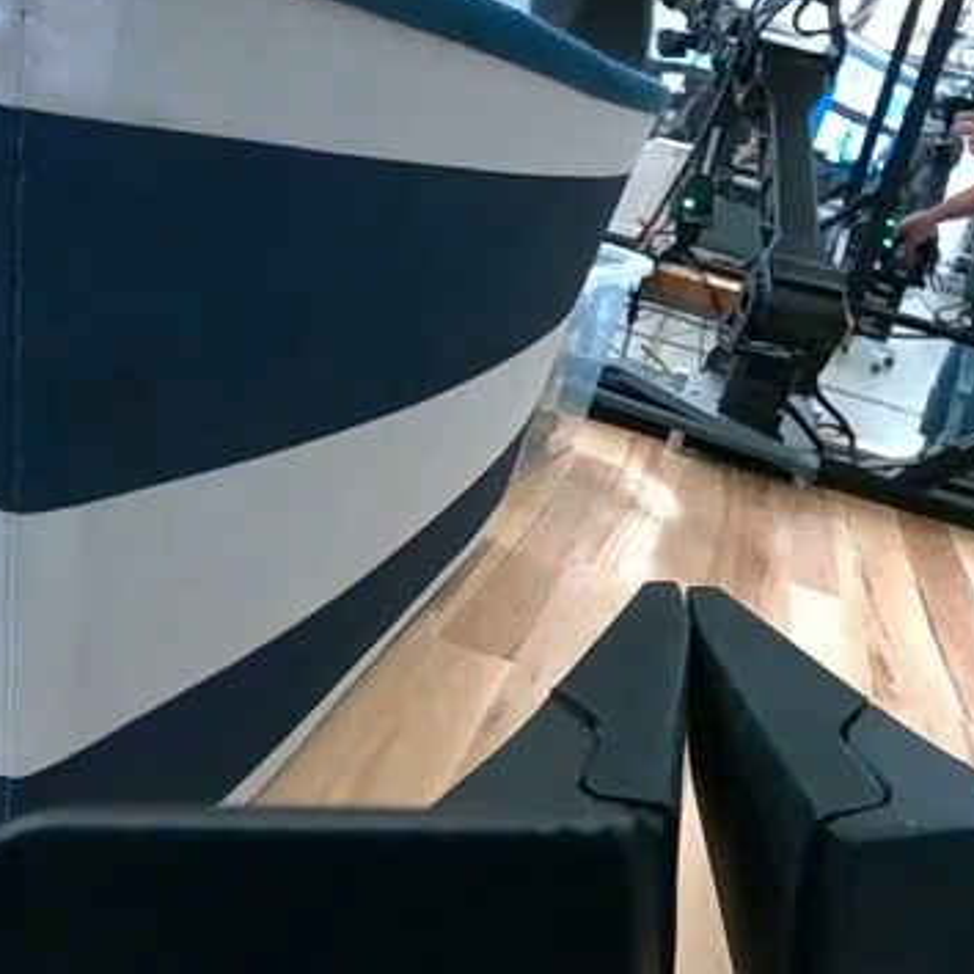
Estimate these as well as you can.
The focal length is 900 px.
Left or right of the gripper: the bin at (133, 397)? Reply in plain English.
With respect to the fingers, the bin at (133, 397) is located on the left.
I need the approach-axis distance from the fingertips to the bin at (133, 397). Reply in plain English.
In the gripper's forward direction, the gap from the tips to the bin at (133, 397) measures 61 millimeters.
